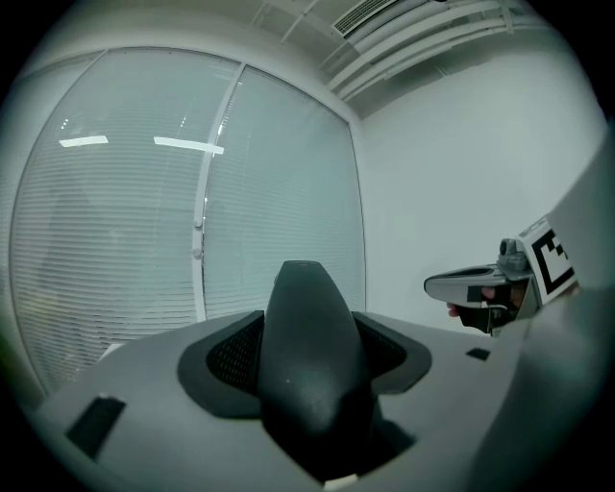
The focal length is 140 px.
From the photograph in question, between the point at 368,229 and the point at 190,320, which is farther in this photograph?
the point at 368,229

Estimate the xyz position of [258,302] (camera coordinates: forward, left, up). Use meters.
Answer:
(0.579, 0.214, -0.248)

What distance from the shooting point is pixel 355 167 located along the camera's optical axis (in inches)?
45.07

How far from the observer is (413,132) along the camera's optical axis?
0.963 meters

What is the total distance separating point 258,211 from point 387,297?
3.853 ft

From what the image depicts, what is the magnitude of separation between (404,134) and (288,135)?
114.8cm

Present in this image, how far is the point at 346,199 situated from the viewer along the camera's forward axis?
1012 millimetres

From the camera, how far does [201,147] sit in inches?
17.78

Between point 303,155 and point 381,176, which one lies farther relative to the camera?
point 381,176

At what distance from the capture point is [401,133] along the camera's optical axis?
104.8cm

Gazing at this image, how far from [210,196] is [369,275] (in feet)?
3.782

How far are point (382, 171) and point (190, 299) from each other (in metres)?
1.633

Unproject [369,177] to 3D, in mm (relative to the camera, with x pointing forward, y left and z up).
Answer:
(1265, -592, 651)

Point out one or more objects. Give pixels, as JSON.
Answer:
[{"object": "handset", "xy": [471, 285]}]

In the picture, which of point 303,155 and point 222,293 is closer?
point 222,293

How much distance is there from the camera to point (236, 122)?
0.542 metres

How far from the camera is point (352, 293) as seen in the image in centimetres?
98.6

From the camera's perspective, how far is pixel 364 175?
47.58 inches
